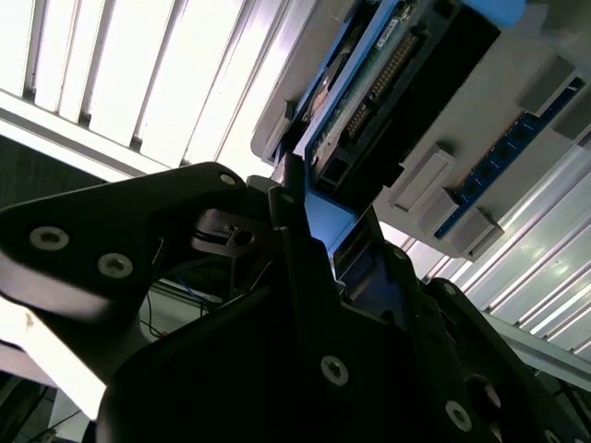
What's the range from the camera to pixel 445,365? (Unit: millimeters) Approximately 77 mm.
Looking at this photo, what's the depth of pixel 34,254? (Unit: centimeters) Approximately 6.2 cm.
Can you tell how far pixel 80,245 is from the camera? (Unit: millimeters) Approximately 67 mm.
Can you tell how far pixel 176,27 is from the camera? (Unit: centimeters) Approximately 23.4 cm.
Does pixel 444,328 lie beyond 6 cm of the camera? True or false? True.
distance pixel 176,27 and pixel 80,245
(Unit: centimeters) Approximately 21.4 cm.
